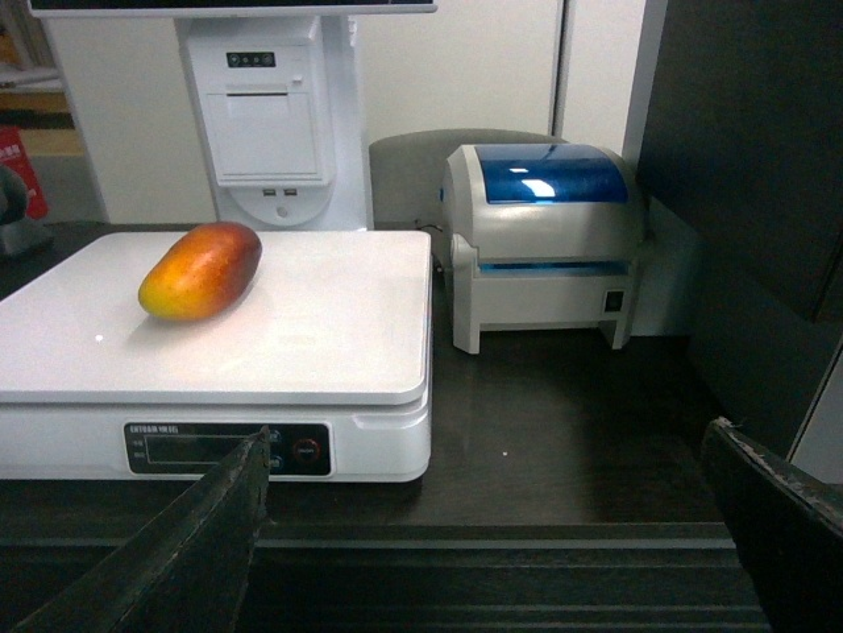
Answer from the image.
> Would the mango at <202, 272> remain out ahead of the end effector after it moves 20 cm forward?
Yes
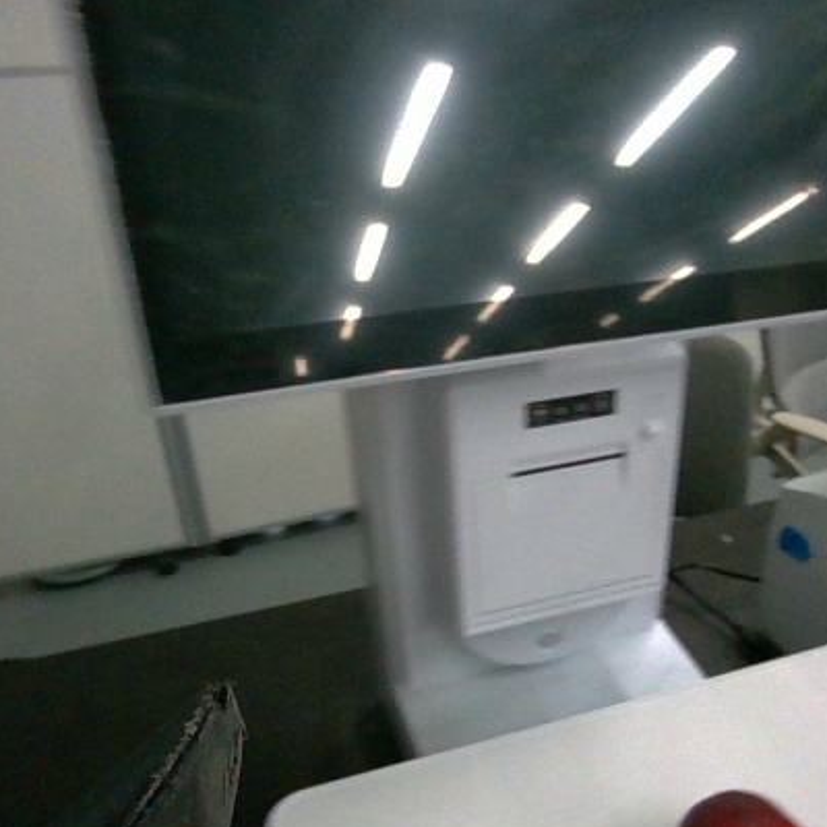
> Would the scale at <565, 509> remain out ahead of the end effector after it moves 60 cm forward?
No
